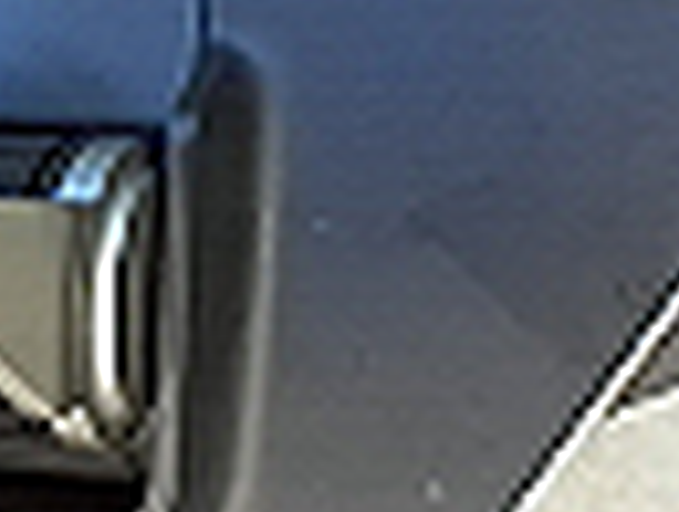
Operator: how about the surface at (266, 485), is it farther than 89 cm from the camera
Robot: no
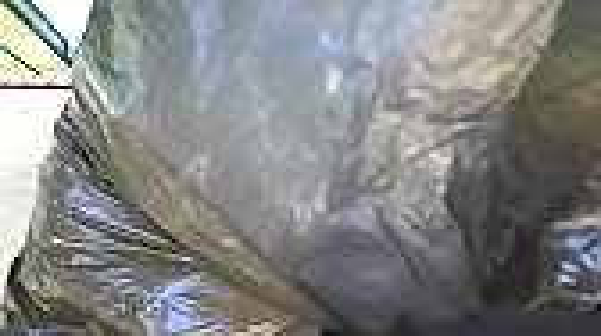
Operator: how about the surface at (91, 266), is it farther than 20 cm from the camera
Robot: no
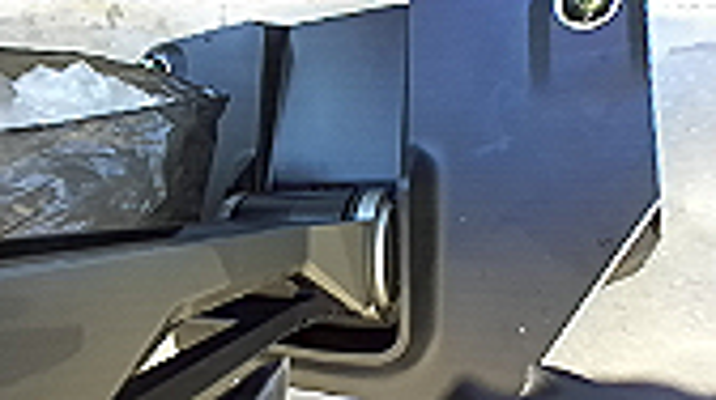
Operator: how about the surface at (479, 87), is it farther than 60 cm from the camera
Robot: no
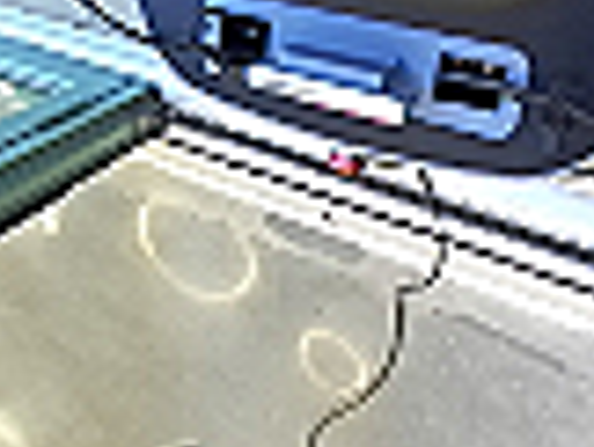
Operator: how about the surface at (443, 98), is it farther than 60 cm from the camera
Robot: no
